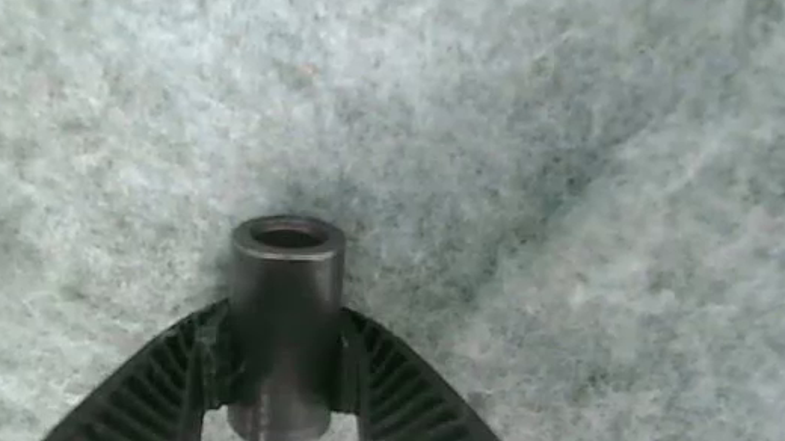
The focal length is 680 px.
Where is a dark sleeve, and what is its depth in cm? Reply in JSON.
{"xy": [284, 305], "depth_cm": 10.3}
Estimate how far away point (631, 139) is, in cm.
11.2
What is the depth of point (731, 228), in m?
0.12
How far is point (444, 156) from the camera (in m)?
0.11
